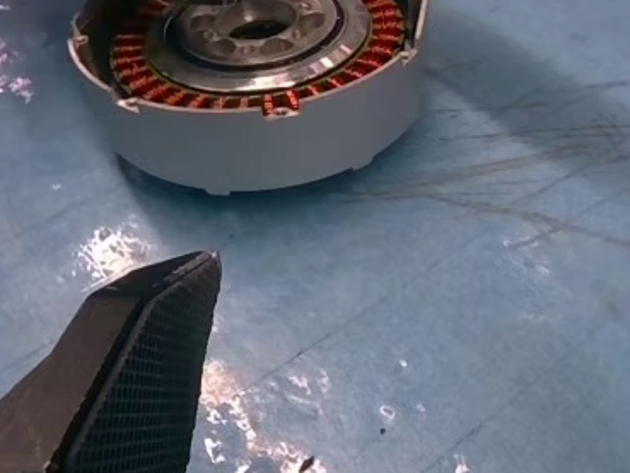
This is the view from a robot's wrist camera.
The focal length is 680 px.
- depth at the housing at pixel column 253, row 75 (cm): 17.0
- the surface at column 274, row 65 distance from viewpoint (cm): 17.1
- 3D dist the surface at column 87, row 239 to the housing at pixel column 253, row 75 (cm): 5.9
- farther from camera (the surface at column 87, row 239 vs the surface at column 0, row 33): surface at column 0, row 33
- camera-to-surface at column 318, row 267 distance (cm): 16.6
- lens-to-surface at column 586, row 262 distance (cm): 15.8
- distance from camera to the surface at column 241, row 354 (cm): 15.1
